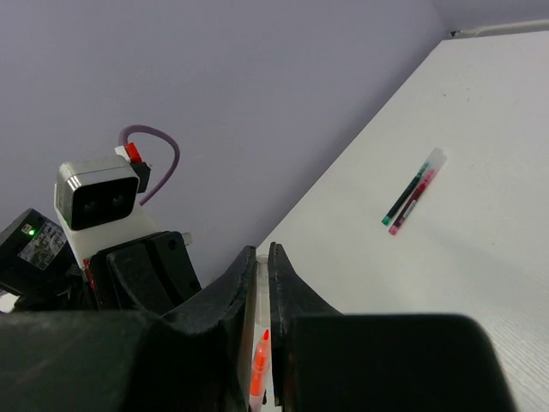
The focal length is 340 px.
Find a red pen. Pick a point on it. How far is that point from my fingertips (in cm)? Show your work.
Where the fingertips would meet: pixel (264, 252), depth ~ 14.9 cm
Red pen: pixel (431, 172), depth ~ 48.7 cm
Ahead = object depth - fingertip depth = 48.7 - 14.9 = 33.8 cm
Right of the fingertips ~ 23.0 cm
Down from the fingertips ~ -7.1 cm
Straight-line distance = sqrt(ahead**2 + right**2 + down**2) = sqrt(33.8**2 + 23.0**2 + (-7.1)**2) = 41.5 cm
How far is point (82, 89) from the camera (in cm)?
54.1
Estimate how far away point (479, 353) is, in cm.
3.2
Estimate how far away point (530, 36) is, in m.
0.508
